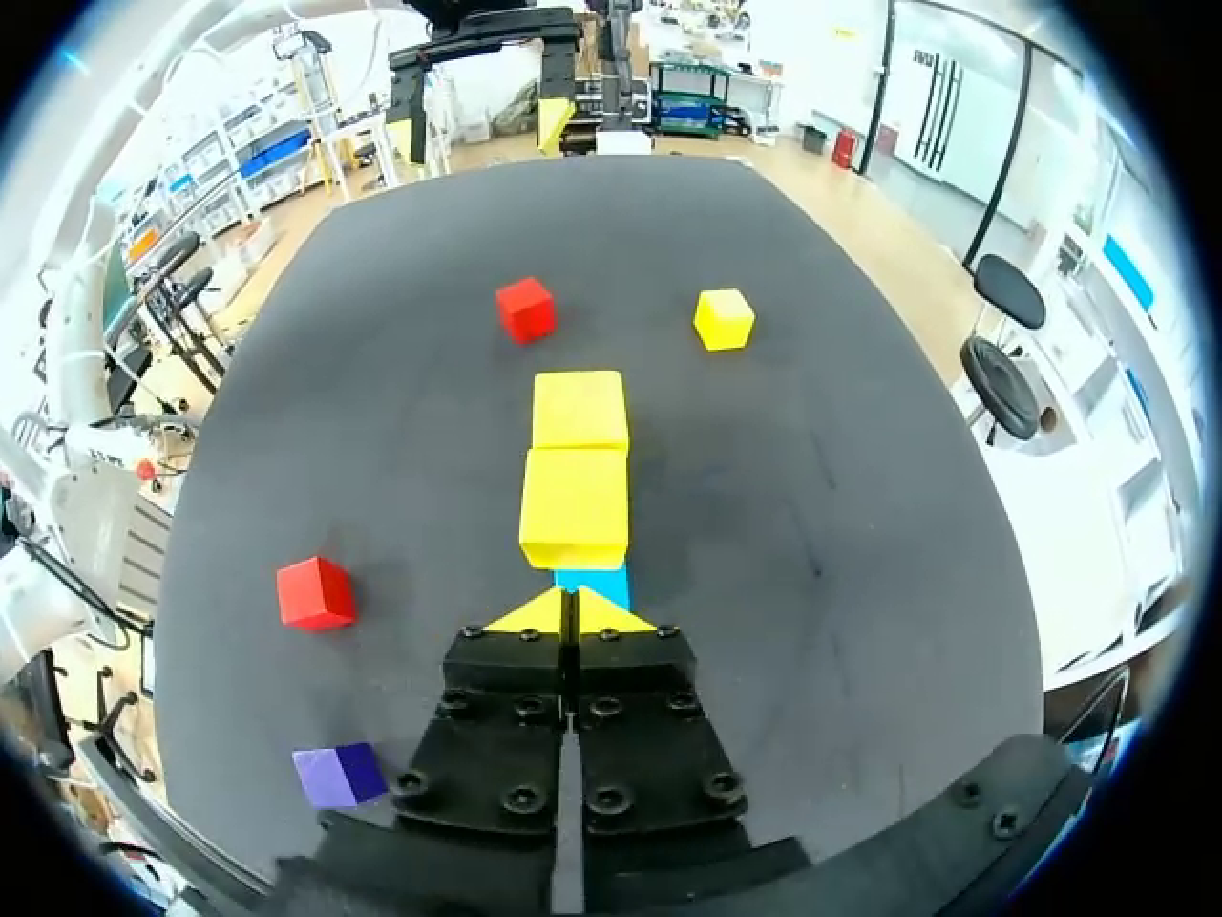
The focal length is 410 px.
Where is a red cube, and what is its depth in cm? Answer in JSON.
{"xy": [527, 306], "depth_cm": 25.3}
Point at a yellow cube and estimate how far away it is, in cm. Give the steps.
Pixel: (575, 488)
Opposite edges: (522, 509), (627, 509)
Apparent size = 627 − 522 = 105 px
True size ≈ 3.0 cm
Distance = focal length × true size ÷ apparent size = 410 × 3.0 ÷ 105 = 11.7 cm
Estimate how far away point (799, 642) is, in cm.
16.4
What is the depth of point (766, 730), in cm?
14.2
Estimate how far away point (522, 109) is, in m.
2.759
